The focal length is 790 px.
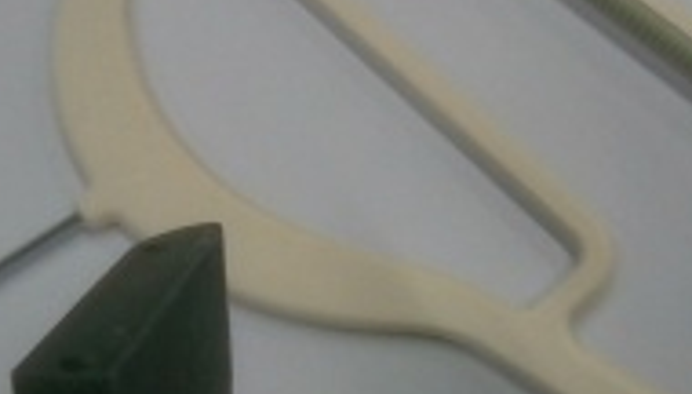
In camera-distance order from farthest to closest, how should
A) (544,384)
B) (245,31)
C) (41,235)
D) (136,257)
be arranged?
(245,31), (41,235), (544,384), (136,257)

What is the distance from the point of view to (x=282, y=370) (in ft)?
0.479

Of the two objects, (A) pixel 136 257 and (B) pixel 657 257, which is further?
(B) pixel 657 257

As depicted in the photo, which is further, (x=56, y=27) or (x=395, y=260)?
(x=56, y=27)

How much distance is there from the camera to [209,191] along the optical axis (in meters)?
0.164

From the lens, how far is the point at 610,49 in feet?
0.594

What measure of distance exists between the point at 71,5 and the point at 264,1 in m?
0.044

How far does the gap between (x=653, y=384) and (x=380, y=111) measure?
7.9cm

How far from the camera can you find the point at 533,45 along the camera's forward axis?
0.597ft

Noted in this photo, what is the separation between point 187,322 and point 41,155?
0.101 m

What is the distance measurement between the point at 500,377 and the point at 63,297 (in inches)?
3.30

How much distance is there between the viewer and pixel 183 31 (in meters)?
0.186

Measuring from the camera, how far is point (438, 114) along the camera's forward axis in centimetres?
17.2

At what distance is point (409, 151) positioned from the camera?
0.169m

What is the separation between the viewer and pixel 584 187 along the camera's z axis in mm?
163

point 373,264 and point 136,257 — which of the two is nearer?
point 136,257

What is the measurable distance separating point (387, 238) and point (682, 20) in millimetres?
91

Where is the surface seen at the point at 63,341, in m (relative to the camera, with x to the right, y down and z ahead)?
(-0.025, 0.013, 0.073)

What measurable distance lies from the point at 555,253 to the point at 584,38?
2.25 inches

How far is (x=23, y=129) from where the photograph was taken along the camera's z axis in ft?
0.571

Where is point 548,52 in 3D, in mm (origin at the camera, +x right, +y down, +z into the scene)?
(47, -33, 181)

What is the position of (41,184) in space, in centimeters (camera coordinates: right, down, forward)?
(-6.2, -0.2, 16.7)

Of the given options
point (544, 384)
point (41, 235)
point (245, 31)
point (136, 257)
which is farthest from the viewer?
point (245, 31)
